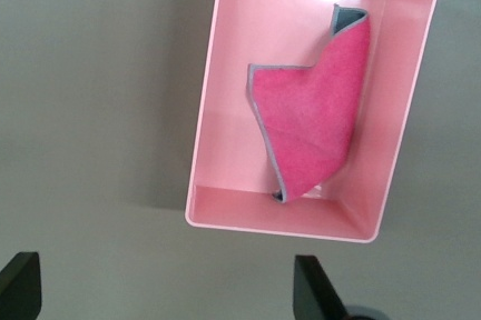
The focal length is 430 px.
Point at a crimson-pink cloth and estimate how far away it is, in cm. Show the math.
Pixel: (304, 106)
Opposite edges: (250, 94), (357, 110)
Apparent size = √((357 − 250)² + (110 − 94)²) = 108 px
True size ≈ 14.9 cm
Depth = focal length × true size ÷ apparent size = 430 × 14.9 ÷ 108 = 59.3 cm
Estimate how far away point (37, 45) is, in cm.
55.7
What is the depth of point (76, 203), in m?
0.608
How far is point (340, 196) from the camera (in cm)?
62.3
